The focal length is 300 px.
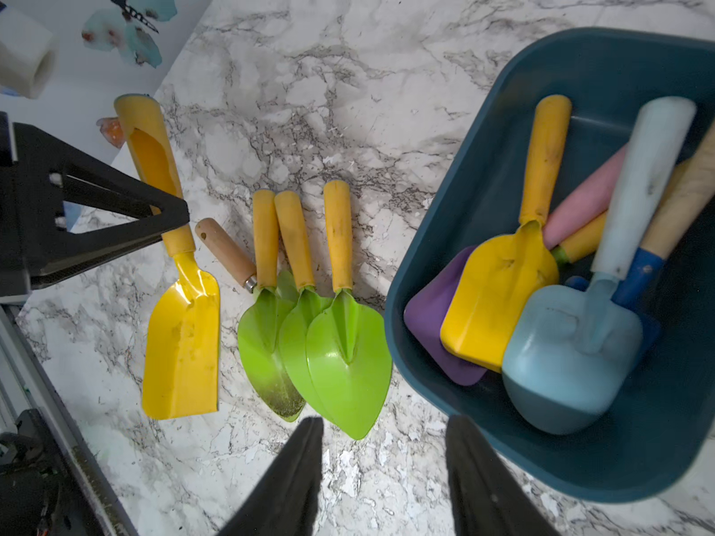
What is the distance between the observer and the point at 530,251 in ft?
0.642

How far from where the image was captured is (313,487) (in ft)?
0.288

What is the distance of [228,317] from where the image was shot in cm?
32.4

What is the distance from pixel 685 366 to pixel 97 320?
56.2cm

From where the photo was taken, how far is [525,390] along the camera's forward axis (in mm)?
188

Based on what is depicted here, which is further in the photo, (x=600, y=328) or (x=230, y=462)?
(x=230, y=462)

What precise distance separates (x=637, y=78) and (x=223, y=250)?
35.1 centimetres

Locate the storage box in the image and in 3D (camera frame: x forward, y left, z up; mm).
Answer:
(618, 463), at (148, -136, -95)

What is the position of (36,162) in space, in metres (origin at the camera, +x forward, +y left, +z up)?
(0.138, 0.137, 0.042)

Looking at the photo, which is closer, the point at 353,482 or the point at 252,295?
the point at 353,482

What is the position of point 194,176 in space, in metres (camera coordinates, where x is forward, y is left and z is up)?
(0.394, 0.205, 0.108)

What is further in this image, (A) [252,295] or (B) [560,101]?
(A) [252,295]

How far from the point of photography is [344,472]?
0.806 feet

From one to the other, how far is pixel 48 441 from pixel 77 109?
42.5cm

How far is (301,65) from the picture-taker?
36.8cm

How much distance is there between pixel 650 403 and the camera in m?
0.159

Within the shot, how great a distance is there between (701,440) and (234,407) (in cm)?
32.5

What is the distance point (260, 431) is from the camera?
282 mm
